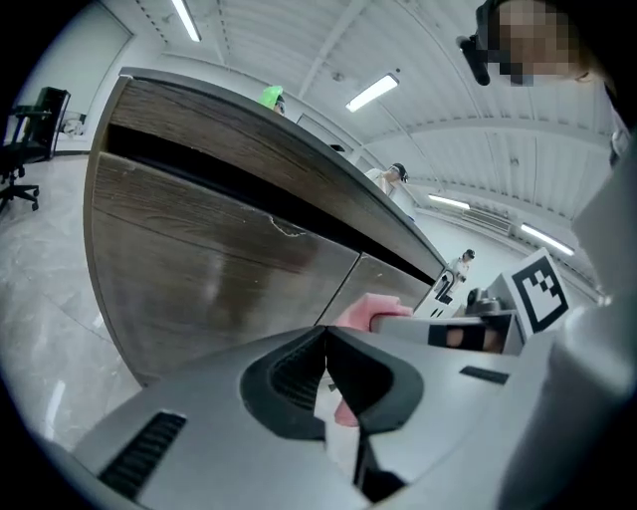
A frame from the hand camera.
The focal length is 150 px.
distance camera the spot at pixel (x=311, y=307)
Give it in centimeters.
24.6 cm
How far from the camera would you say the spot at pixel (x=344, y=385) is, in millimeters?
78 mm
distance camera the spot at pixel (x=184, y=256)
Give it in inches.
5.2 in
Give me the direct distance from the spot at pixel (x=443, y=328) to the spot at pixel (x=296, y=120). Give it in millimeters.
4187 mm
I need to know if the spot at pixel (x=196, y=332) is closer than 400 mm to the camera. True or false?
true
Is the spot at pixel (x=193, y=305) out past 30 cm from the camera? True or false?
false
